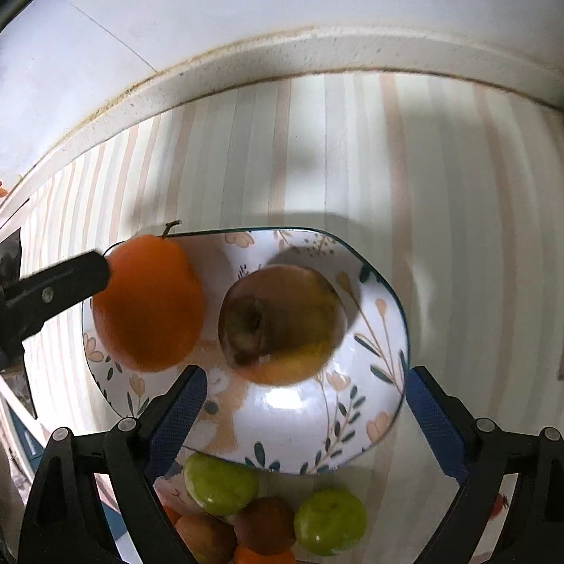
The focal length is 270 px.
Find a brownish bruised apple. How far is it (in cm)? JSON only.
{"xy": [283, 323], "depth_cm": 11.3}
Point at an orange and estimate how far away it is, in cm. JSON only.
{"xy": [148, 303], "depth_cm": 12.3}
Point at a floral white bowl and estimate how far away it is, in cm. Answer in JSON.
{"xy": [362, 416], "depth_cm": 15.3}
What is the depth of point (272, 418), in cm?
17.5
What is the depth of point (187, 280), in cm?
14.5
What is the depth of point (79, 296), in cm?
8.2
